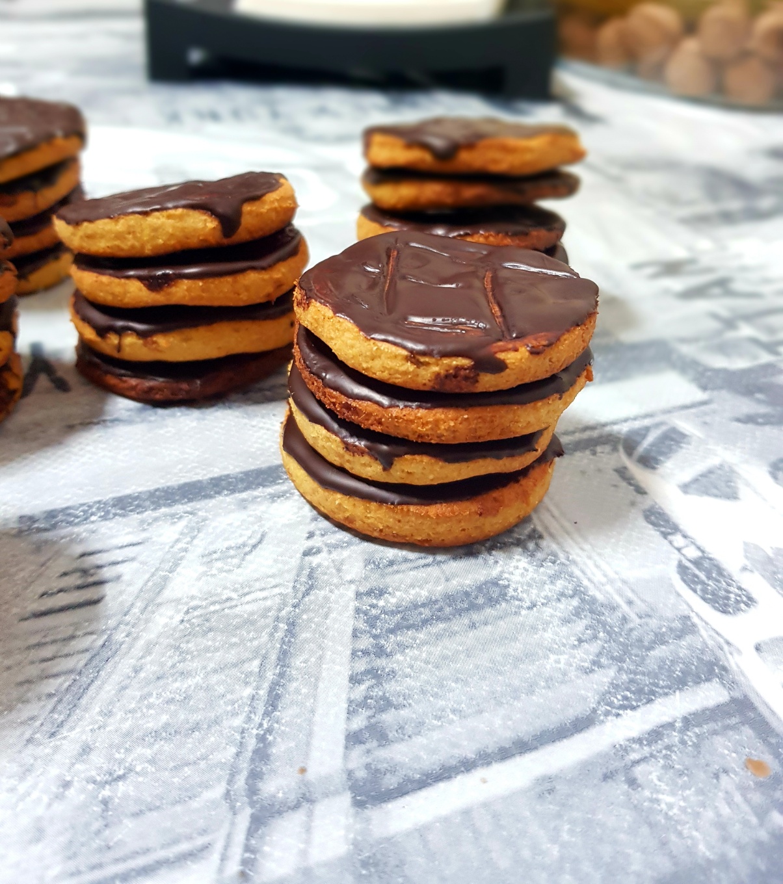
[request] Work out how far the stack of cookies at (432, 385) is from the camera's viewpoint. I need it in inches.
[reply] 8.9 in
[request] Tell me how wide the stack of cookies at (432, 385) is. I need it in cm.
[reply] 6.2 cm
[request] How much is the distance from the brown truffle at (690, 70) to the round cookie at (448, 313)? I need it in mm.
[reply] 317 mm
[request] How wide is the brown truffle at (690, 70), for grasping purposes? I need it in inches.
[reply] 0.9 in
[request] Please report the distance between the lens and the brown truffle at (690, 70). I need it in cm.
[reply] 50.0 cm
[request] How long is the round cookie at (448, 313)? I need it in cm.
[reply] 5.9 cm
